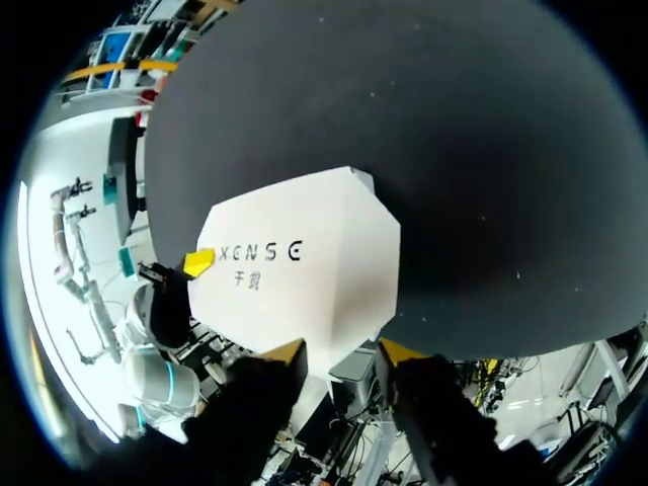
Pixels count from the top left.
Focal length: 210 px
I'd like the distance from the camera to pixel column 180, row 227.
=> 36.4 centimeters
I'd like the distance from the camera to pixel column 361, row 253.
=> 14.6 centimeters
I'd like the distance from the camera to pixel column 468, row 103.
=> 11.7 centimeters
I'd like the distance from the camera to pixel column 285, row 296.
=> 15.4 centimeters
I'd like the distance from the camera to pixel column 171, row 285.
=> 22.8 centimeters
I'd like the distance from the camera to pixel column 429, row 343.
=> 19.9 centimeters
